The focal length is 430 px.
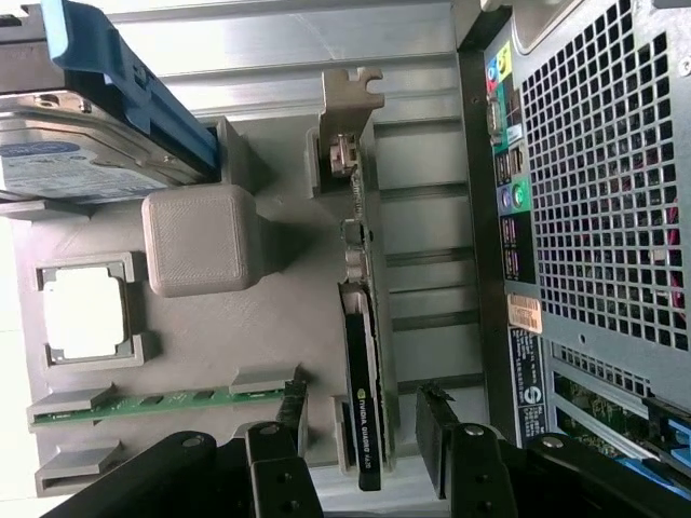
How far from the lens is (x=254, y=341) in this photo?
255 mm

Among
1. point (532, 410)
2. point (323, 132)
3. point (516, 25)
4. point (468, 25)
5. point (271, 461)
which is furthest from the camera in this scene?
point (532, 410)

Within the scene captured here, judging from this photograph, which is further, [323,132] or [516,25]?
[516,25]

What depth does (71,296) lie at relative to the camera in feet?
0.767

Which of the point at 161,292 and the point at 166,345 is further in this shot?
the point at 166,345

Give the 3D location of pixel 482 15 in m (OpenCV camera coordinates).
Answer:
(0.069, -0.124, 0.211)

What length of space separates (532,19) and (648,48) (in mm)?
78

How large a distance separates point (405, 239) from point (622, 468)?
0.611ft

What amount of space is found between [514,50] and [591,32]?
57mm

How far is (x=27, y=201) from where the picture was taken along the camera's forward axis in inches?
8.28

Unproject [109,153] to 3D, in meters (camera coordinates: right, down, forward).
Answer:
(-0.083, -0.039, 0.149)

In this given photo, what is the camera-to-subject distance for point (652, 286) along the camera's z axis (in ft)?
0.436

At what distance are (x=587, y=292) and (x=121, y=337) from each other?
23.3 centimetres

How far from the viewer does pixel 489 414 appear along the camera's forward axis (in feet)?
0.830

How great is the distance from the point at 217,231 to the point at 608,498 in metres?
0.104

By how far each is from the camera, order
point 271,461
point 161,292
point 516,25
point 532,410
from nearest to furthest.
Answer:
point 271,461, point 161,292, point 516,25, point 532,410

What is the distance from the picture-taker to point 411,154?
0.854ft

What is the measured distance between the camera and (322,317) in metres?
0.256

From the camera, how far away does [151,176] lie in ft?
0.625

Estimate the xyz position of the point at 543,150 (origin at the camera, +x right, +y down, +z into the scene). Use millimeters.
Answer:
(90, -52, 192)

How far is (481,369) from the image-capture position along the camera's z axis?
0.264 metres

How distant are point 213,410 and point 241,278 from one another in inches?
6.69
